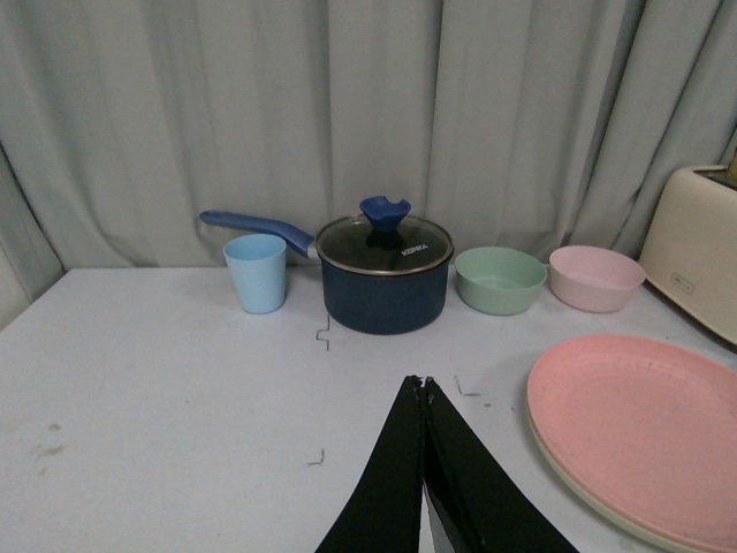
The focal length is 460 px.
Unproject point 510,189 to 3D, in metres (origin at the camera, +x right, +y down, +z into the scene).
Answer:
(0.195, -0.128, 0.630)

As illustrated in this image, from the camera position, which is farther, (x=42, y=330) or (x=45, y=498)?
(x=42, y=330)

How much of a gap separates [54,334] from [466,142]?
0.561 metres

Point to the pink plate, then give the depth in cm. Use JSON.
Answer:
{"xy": [639, 432], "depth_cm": 41.3}

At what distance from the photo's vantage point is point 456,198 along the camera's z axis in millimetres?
629

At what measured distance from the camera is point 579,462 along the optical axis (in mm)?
380

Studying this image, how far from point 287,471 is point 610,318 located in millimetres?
446

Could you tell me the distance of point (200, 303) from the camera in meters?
0.610

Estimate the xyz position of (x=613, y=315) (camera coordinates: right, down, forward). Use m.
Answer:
(0.319, 0.042, 0.596)

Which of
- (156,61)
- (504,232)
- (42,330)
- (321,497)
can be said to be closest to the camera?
(321,497)

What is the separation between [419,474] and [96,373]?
1.739 ft

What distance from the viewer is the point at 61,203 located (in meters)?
0.609

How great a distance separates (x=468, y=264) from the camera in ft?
2.130

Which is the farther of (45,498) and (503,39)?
(503,39)

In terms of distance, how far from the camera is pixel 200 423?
439 mm

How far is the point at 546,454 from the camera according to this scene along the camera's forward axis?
1.227 feet

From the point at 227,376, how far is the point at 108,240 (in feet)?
1.043

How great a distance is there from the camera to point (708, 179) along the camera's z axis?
56.7 centimetres
